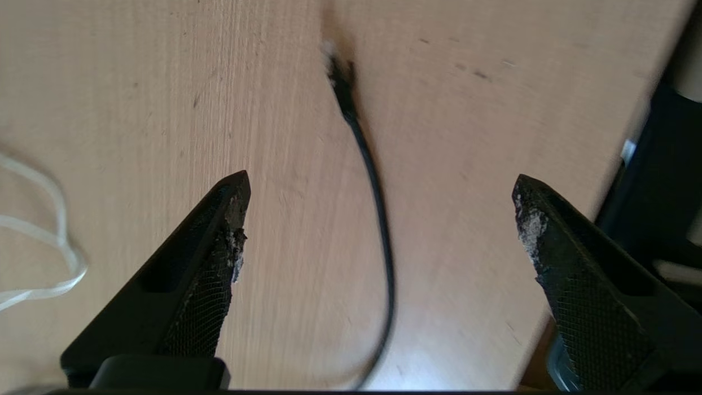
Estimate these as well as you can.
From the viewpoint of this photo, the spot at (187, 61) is 19.9 cm away.
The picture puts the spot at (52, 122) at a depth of 22.5 cm.
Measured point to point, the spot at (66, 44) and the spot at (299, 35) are 13.8 cm apart.
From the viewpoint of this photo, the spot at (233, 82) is 19.9 cm away.
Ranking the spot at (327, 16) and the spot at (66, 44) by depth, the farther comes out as the spot at (66, 44).
